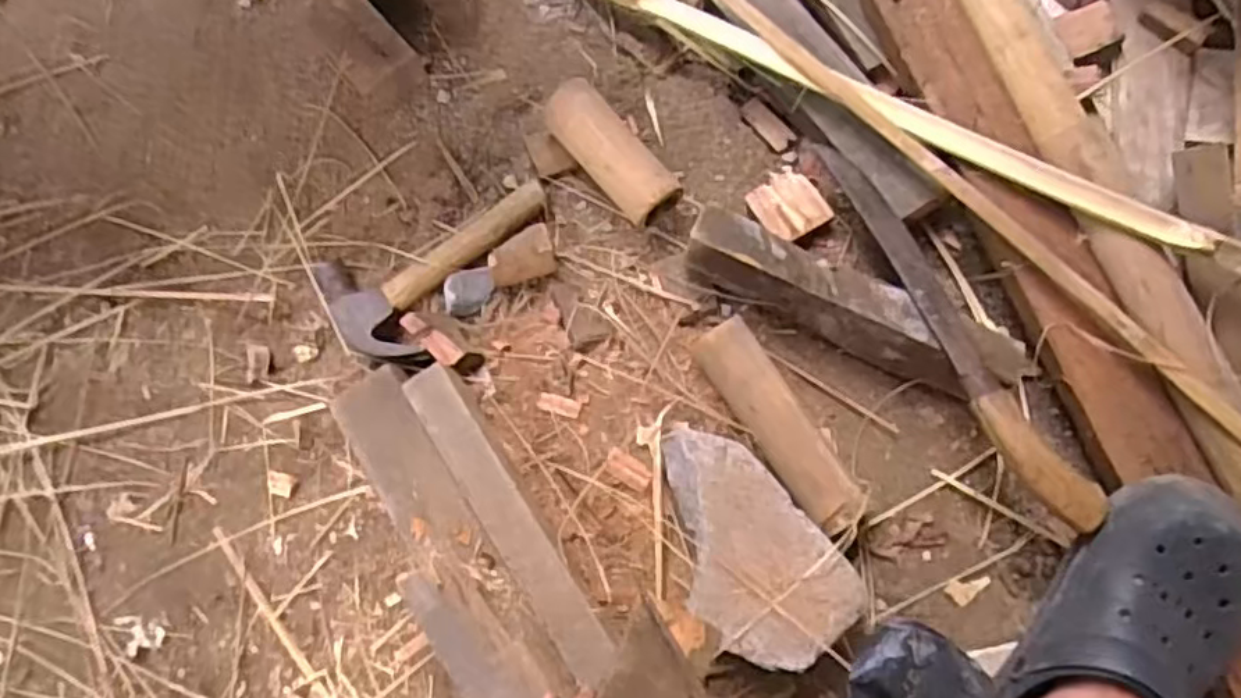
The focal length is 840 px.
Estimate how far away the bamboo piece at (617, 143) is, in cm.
73.2
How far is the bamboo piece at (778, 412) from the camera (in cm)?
67.5
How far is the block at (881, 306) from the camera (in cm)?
69.0
